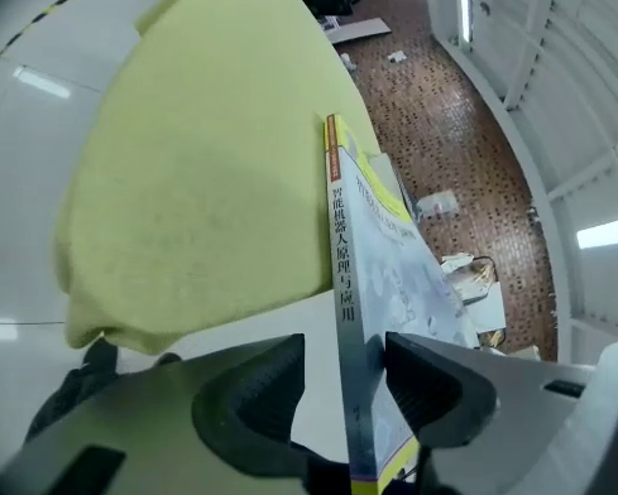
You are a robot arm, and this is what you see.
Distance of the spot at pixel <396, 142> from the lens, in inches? Looks like 98.3 in.
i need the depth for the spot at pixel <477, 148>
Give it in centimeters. 185.0 cm.
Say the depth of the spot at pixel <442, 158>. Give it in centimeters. It's 212.4 cm away.
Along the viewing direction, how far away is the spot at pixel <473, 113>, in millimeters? The depth is 1844 mm.
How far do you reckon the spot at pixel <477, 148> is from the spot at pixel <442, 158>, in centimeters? 54.1 cm or so.
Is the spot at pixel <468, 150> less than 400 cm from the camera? Yes
